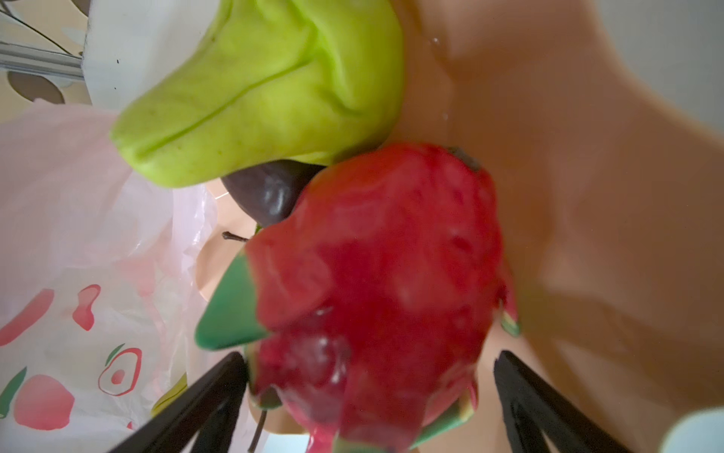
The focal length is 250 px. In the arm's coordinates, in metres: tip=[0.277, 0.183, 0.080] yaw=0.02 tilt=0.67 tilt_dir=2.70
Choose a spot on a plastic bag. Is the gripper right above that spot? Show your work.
Plastic bag: at (71, 393)
Spot straight below the gripper: (365, 365)
Gap right in the picture ≈ -0.347 m
Gap up in the picture ≈ -0.154 m
Picture right, in the arm's axes = (cos(yaw), sin(yaw)) = (cos(0.02), sin(0.02)) = (1.000, 0.020)
Picture up, in the arm's axes = (-sin(yaw), cos(yaw)) = (-0.020, 1.000)
Move = gap right × picture right + gap up × picture up = -0.347 × (1.000, 0.020) + (-0.154) × (-0.020, 1.000) = (-0.344, -0.161) m
New position = tip + move = (0.277, 0.183) + (-0.344, -0.161) = (-0.067, 0.022) m
Distance to move = √((-0.344)² + (-0.161)²) = 0.380 m
Lined up (within 0.02 m)? 0.380 ≥ 0.02, so no
